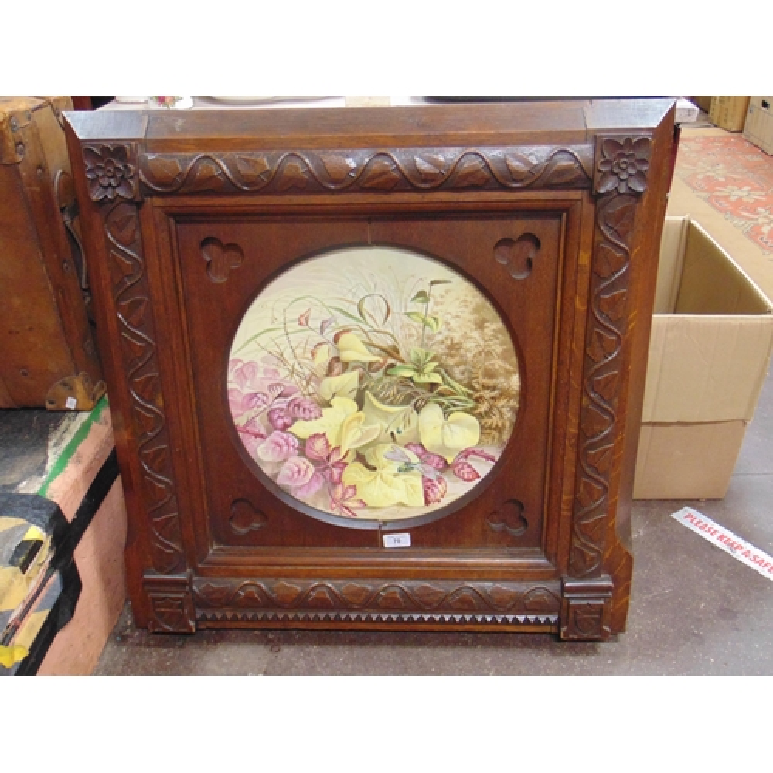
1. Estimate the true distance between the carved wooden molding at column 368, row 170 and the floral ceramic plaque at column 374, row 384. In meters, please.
Somewhere around 0.323 meters.
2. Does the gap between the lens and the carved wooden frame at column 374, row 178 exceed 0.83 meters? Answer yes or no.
Yes
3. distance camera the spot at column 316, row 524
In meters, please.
It's 1.865 meters away.
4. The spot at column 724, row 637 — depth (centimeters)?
I'd estimate 189.5 centimeters.
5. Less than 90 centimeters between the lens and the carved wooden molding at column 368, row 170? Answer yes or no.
No
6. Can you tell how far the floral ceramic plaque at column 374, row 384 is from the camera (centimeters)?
It's roughly 177.9 centimeters from the lens.
